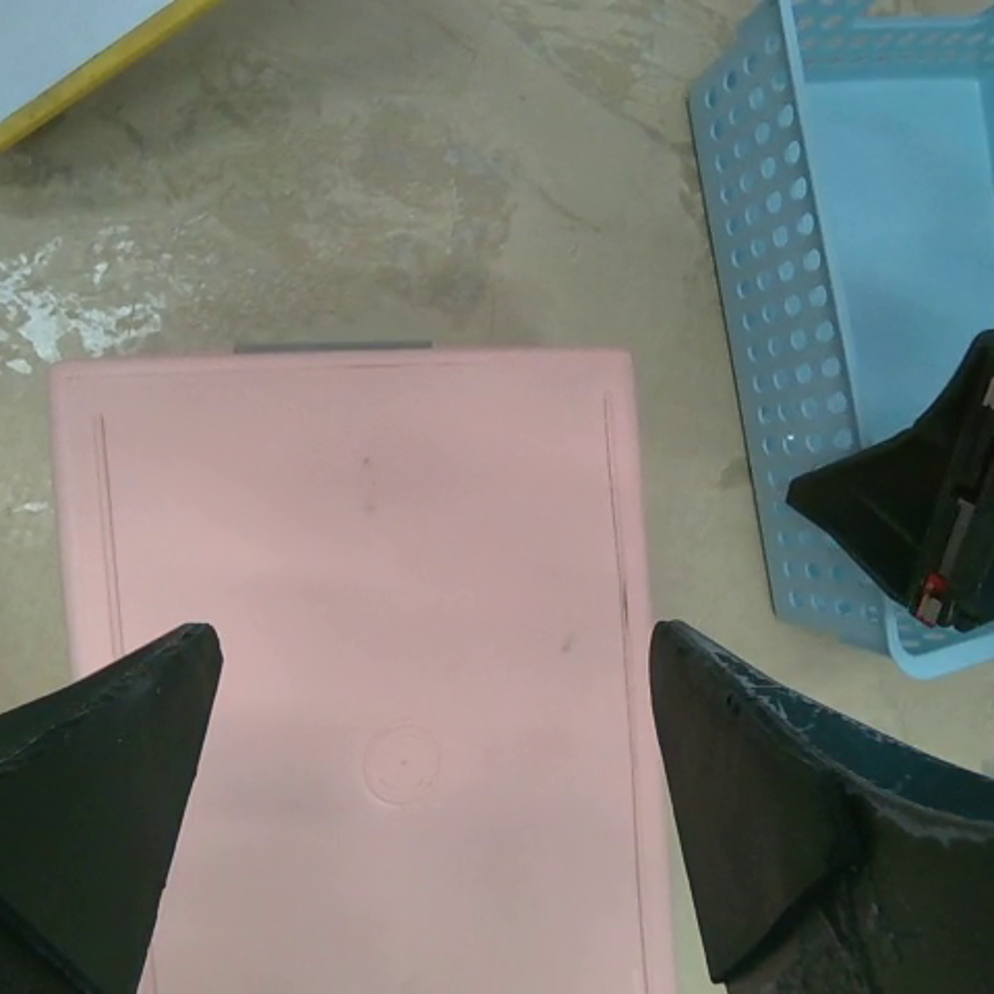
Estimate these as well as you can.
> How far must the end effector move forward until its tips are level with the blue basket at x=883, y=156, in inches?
13.4 inches.
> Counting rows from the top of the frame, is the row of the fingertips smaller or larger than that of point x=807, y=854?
Smaller.
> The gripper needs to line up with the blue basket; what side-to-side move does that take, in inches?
9.0 inches to the right.
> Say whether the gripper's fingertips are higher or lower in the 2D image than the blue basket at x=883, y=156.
Lower.
